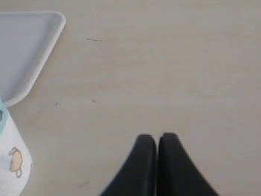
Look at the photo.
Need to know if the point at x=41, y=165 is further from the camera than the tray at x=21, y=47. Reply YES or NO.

NO

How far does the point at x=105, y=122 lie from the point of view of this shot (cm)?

Somewhere near 35.7 centimeters.

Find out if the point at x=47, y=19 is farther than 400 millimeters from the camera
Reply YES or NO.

YES

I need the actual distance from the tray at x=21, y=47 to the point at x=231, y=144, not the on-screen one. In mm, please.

Straight line: 293 millimeters.

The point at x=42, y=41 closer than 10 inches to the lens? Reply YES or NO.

NO

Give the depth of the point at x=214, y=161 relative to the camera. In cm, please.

It's about 30.4 centimeters away.

